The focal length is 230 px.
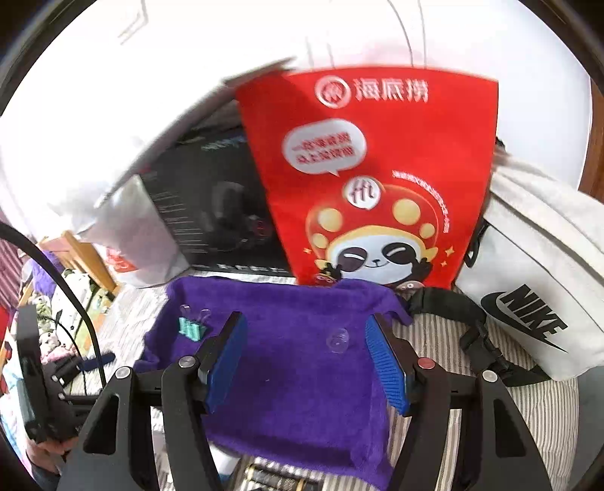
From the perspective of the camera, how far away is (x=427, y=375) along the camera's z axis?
2.51 inches

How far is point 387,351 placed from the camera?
83 millimetres

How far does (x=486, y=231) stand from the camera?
200mm

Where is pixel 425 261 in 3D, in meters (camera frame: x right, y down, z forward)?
(0.141, 0.005, 0.250)

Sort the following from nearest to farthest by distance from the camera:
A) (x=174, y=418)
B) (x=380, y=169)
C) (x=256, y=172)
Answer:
1. (x=174, y=418)
2. (x=380, y=169)
3. (x=256, y=172)

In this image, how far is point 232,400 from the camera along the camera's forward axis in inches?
9.22

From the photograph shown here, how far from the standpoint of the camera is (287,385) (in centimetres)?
24.1

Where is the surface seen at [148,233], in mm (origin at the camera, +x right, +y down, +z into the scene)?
(-268, -39, 327)

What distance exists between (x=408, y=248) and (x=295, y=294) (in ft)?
0.499

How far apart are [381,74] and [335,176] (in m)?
0.105

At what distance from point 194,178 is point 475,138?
0.310 metres

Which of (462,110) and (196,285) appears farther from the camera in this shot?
(196,285)

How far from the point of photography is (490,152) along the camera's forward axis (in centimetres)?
14.3

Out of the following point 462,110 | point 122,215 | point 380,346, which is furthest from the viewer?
point 122,215

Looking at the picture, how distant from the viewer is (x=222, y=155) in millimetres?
228

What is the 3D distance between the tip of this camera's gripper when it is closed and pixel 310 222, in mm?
143

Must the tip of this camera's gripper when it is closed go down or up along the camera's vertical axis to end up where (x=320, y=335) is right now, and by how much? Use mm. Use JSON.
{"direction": "down", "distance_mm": 62}

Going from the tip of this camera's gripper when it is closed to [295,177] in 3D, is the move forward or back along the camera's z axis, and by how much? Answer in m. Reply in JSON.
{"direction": "forward", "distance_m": 0.089}

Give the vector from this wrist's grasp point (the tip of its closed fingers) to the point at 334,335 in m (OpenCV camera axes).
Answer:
(0.033, 0.061, 0.146)

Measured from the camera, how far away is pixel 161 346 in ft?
0.936

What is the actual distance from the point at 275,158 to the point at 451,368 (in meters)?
0.305

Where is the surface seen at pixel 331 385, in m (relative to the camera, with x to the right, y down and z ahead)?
(0.028, 0.144, 0.232)

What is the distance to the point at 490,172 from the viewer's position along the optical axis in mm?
160

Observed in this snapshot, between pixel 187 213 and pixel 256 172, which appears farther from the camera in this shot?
pixel 187 213

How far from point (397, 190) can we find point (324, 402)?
233mm

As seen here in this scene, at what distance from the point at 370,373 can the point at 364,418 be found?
0.053 metres

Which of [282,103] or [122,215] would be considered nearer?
[282,103]
